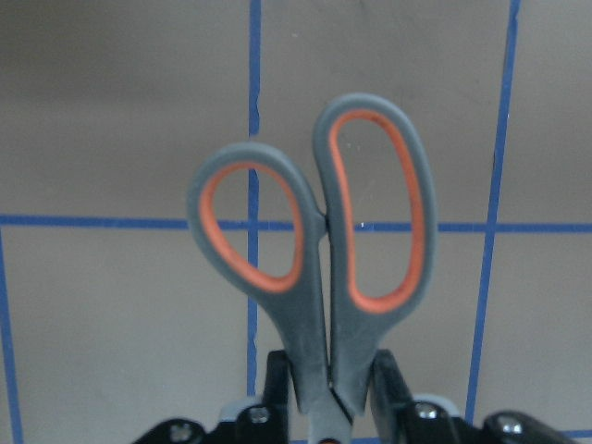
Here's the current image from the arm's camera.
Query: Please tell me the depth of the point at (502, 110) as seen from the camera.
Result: 41.2 cm.
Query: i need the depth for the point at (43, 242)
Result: 40.1 cm.
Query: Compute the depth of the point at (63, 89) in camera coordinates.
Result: 37.7 cm.
